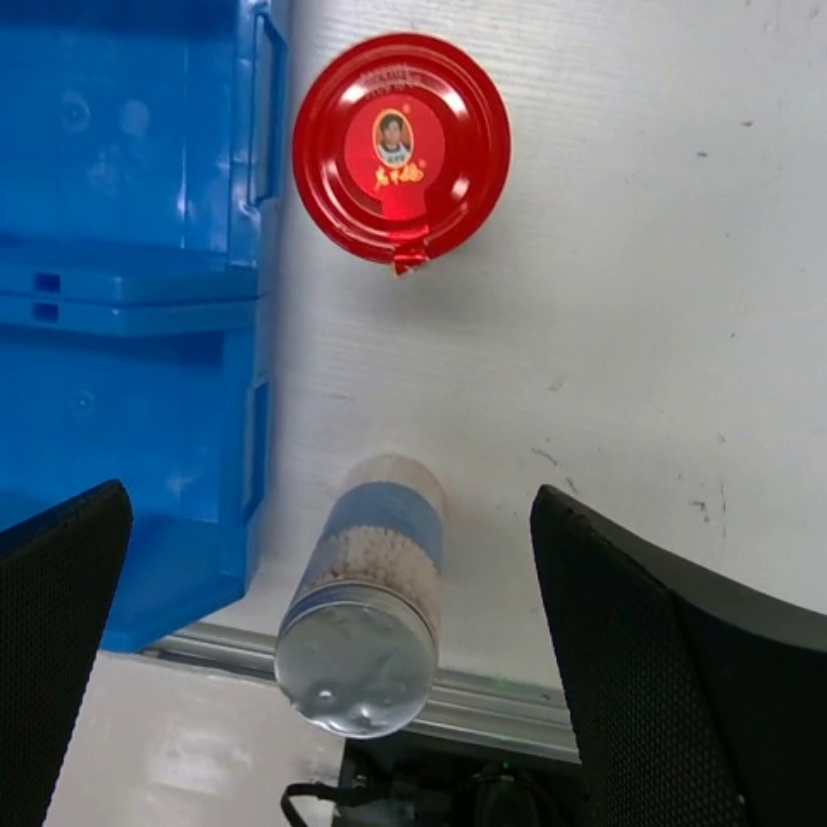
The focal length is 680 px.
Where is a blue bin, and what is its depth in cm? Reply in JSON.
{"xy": [71, 150], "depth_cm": 34.3}
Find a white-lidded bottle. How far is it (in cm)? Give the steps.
Position in the image: (359, 629)
Endpoints: (305, 574), (438, 618)
Apparent span = sqrt((438 - 305)^2 + (618 - 574)^2) = 140 px
True span ≈ 5.2 cm
Depth = focal length * true span / apparent span = 680 * 5.2 / 140 = 25.3 cm
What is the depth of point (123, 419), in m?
0.38
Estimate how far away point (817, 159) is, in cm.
30.2
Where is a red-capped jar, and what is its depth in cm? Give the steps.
Position in the image: (400, 147)
Endpoints: (322, 229), (481, 69)
Apparent span = sqrt((481 - 322)^2 + (229 - 69)^2) = 226 px
True span ≈ 6.5 cm
Depth = focal length * true span / apparent span = 680 * 6.5 / 226 = 19.6 cm
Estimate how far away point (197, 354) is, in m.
0.37
